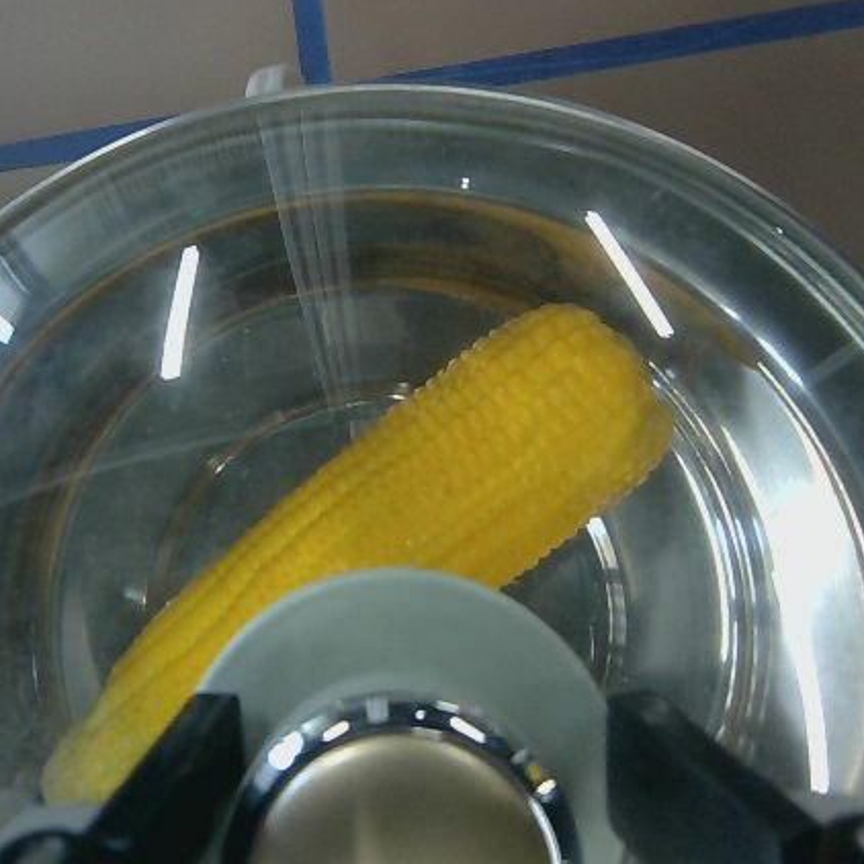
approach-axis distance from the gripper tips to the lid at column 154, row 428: 4 inches
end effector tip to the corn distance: 3 inches
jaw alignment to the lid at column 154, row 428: Left: 3 inches, then up: 1 inch
